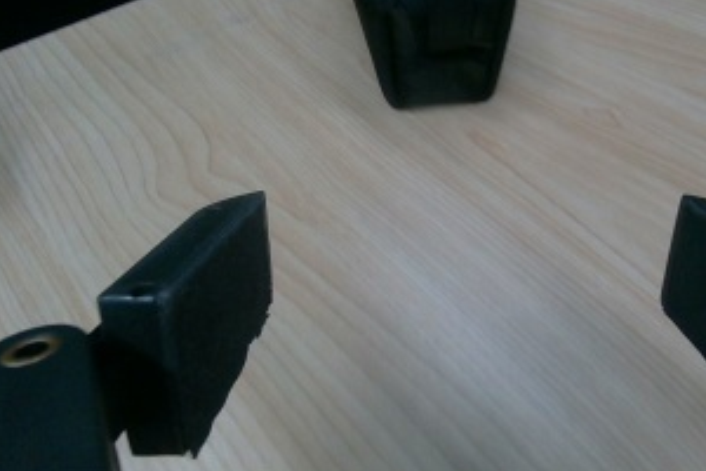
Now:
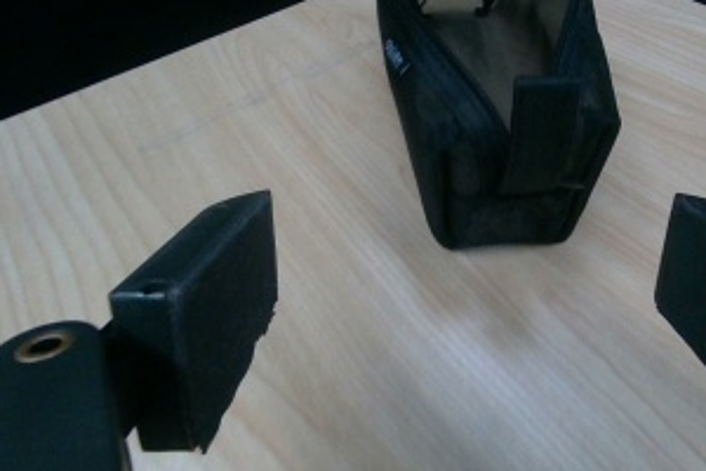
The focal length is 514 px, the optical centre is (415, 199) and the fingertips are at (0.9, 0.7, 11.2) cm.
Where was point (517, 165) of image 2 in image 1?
[437, 19]
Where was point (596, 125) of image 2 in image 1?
out of view
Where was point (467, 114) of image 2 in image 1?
out of view
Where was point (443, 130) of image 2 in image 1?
[385, 1]
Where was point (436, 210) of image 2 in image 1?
[386, 72]
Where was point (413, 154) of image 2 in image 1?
[369, 41]
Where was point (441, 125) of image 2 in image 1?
out of view
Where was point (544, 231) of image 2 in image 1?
[470, 91]
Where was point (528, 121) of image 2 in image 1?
out of view
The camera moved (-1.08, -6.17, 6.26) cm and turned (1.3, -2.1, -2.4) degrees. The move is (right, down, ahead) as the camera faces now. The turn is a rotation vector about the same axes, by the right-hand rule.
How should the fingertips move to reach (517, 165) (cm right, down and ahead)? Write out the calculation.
Match in image 1: (437, 19)
Lens distortion: small
Without the rotation = (437, 19) rotated by (-1.3, 2.1, 2.4) degrees = (463, 33)
Disparity in y = 33 - 165 = -132 px
Pixels from centre = 33 - 199 = -166 px
Depth = (focal length · move down - pixels from centre · move ahead) / disparity = (514 · (-6.17) - (-166) · 6.26) / (-132) = (-3171.38 - (-1039.16)) / (-132) = -2132.22 / (-132) = 16.2 cm
Right of the camera = (x - centre x) · depth / focal length = (517 - 415) · 16.2 / 514 = 3.2 cm
Down from the camera = (y - centre y) · depth / focal length = (165 - 199) · 16.2 / 514 = -1.1 cm
From the fingertips = (right, down, depth) - fingertips = (3.2, -1.1, 16.2) - (0.9, 0.7, 11.2) = (2.3, -1.8, 5.0) cm
If I closed now, would that point be between the fingertips? no
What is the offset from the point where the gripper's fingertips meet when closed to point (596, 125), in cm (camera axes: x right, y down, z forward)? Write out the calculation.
Match in image 1: out of view, so can't triangulate
Depth by eye ≈ 16.6 cm
Right of the camera = (x - centre x) · depth / focal length = (596 - 415) · 16.6 / 514 = 5.8 cm
Down from the camera = (y - centre y) · depth / focal length = (125 - 199) · 16.6 / 514 = -2.4 cm
From the fingertips = (right, down, depth) - fingertips = (5.8, -2.4, 16.6) - (0.9, 0.7, 11.2) = (4.9, -3.1, 5.4) cm
If I closed now, would that point be between the fingertips? no
